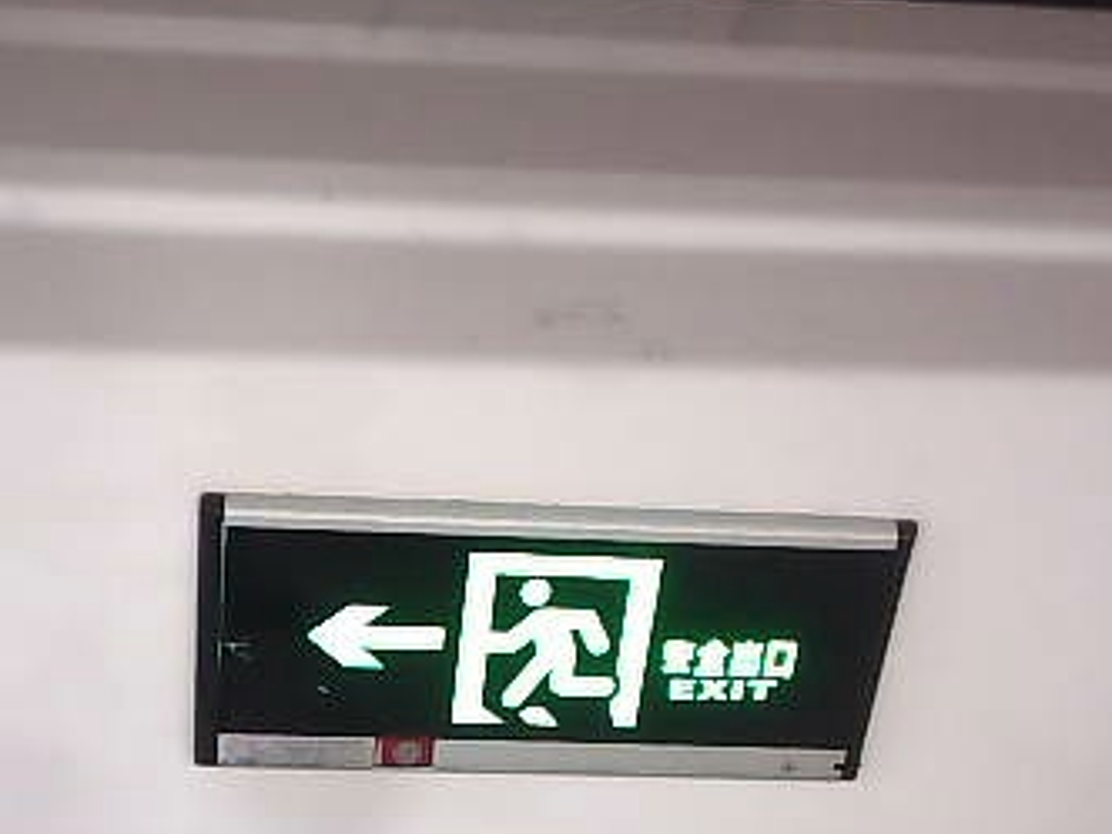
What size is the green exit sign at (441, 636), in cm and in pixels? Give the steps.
Actual size ~ 37.2 cm
Edge pixels: (198, 628), (881, 651)
Size in pixels = sqrt((881 - 198)**2 + (651 - 628)**2) = 683 px
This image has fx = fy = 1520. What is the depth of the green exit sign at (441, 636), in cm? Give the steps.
Distance from the camera = focal length * actual size / size in pixels = 1520 * 37.2 / 683 = 82.8 cm
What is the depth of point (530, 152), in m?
0.705
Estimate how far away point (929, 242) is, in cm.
74.0
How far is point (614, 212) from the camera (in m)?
0.721
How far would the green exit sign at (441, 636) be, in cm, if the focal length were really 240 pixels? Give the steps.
Distance from the camera = focal length * actual size / size in pixels = 240 * 37.2 / 683 = 13.1 cm
